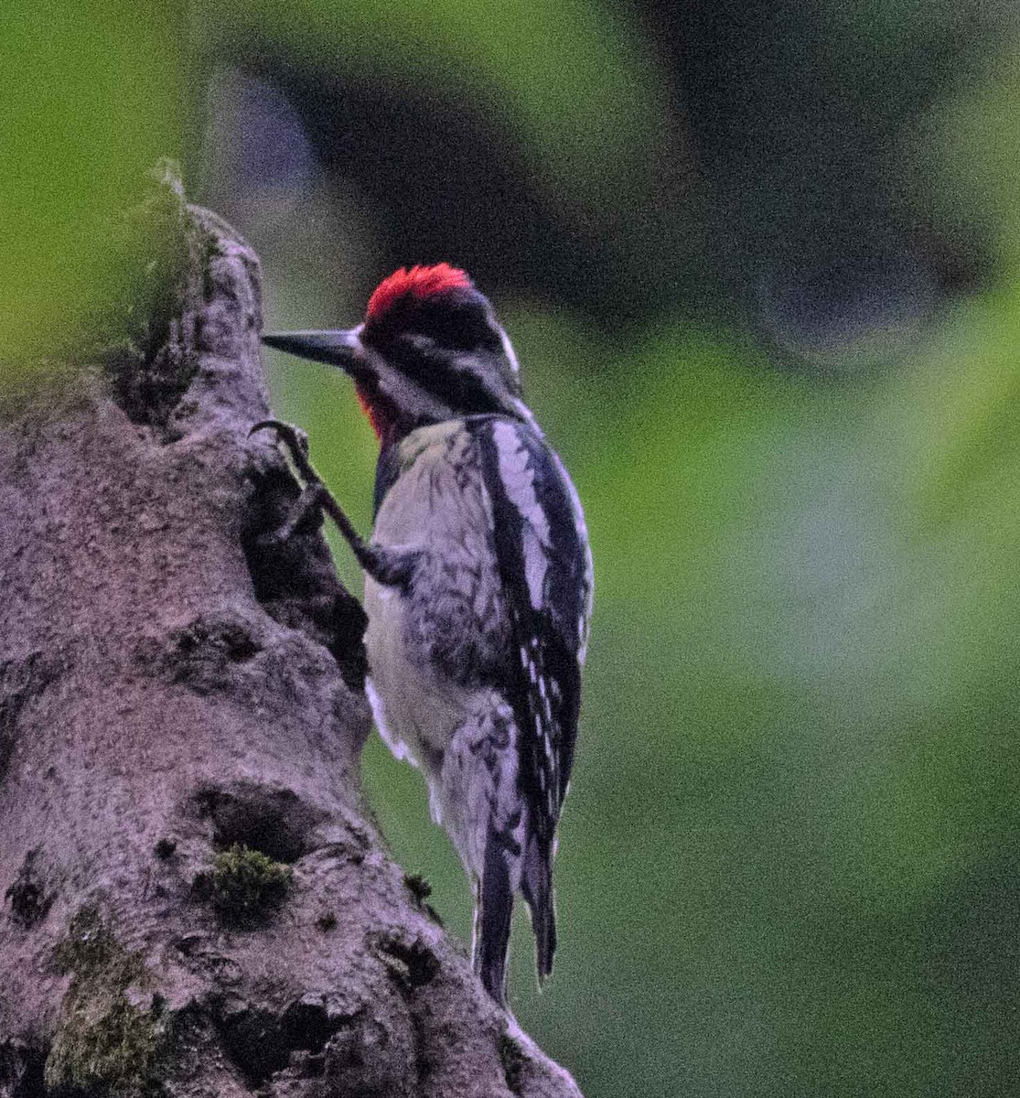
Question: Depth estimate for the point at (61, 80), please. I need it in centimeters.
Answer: 22.7 cm.

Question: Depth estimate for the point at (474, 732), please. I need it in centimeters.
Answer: 53.2 cm.

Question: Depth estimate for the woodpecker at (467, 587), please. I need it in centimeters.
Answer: 54.3 cm.

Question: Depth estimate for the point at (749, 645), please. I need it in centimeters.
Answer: 39.1 cm.

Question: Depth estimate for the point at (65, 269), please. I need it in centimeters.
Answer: 23.1 cm.

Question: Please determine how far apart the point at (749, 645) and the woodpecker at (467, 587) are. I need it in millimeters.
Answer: 162 mm.

